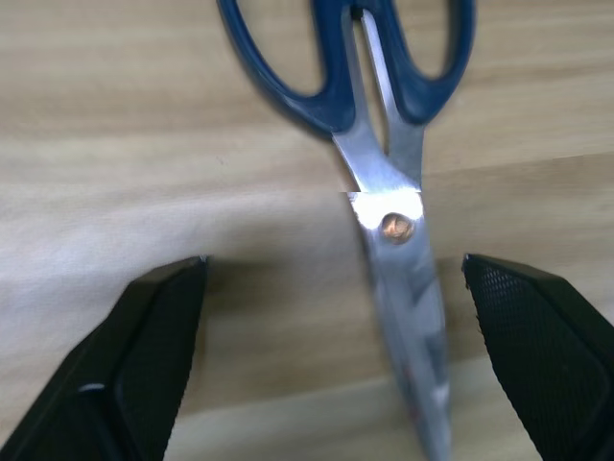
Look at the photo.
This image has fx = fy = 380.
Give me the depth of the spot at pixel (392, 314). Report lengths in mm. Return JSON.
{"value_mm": 107}
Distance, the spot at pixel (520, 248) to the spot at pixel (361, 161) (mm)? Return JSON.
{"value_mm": 58}
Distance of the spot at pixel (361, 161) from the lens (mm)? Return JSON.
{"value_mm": 108}
